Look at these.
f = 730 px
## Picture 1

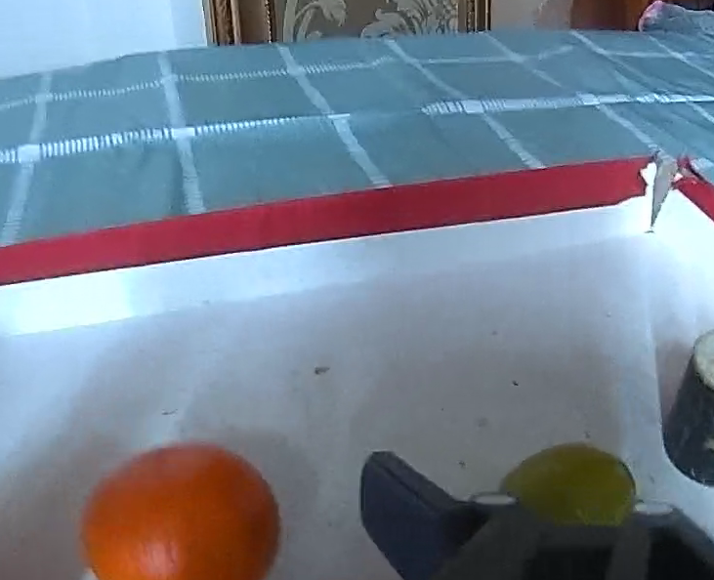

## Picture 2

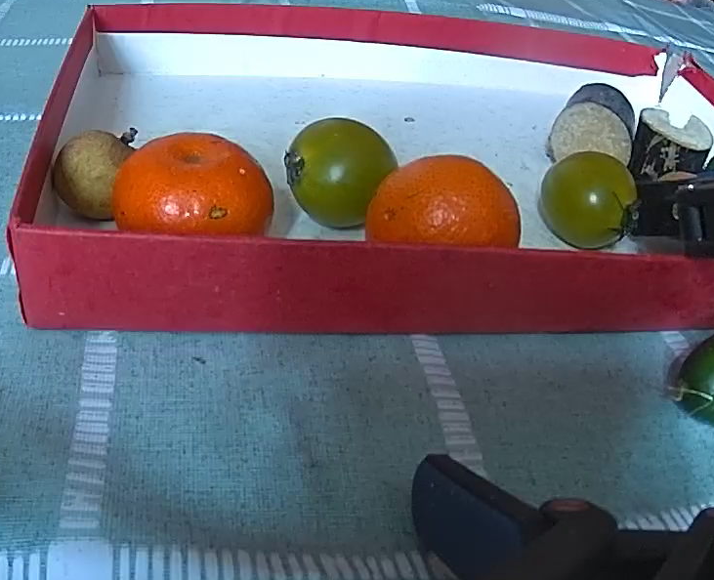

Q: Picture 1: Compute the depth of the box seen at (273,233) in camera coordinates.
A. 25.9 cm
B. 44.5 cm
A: A
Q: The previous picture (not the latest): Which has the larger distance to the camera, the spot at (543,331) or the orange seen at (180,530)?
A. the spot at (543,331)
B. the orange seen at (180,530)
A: A
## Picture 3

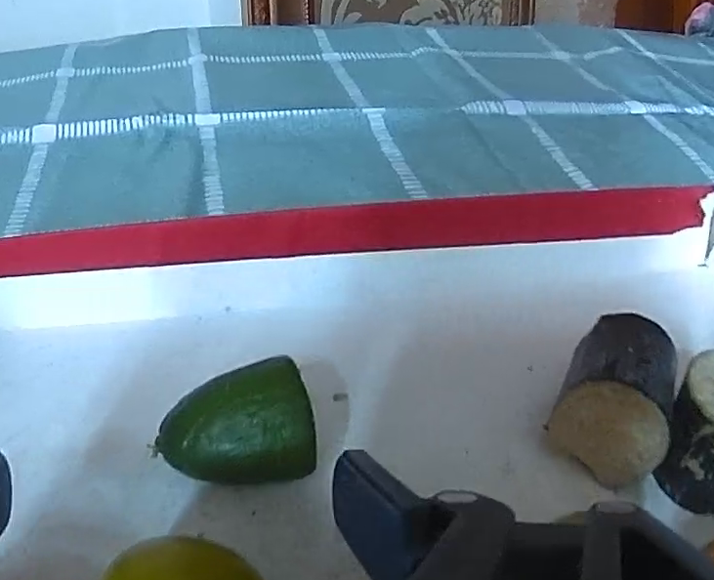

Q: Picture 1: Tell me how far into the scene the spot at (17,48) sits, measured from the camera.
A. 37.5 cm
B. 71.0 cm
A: B
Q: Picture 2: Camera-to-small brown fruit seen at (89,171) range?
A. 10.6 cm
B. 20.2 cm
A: B
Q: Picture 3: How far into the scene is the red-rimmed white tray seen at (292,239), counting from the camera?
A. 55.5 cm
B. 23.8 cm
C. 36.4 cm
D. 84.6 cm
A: B
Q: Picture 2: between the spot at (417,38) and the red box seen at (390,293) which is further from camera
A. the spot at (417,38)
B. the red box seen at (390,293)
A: A
